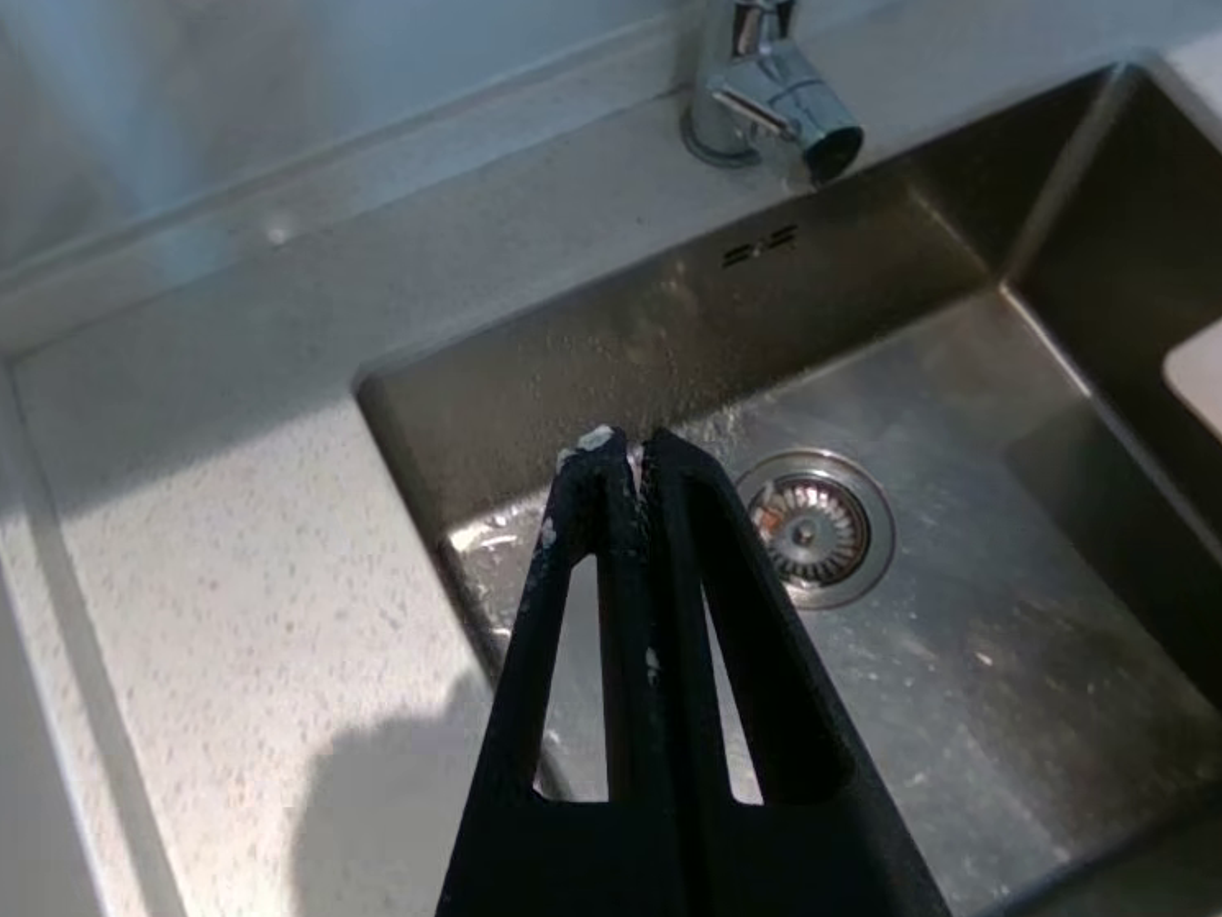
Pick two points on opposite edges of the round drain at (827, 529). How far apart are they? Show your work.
Physical span ≈ 11.5 cm
Opposite edges: (788, 451), (860, 594)
Span in pixels = √((860 - 788)² + (594 - 451)²) = 160 px
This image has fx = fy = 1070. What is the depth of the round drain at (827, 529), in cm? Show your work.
Distance = focal length × physical span / span in pixels = 1070 × 11.5 / 160 = 76.9 cm
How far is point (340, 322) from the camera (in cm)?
57.4
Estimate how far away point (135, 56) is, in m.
0.455
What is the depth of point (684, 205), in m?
0.607
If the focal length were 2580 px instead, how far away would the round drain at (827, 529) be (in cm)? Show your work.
Distance = focal length × physical span / span in pixels = 2580 × 11.5 / 160 = 185.4 cm
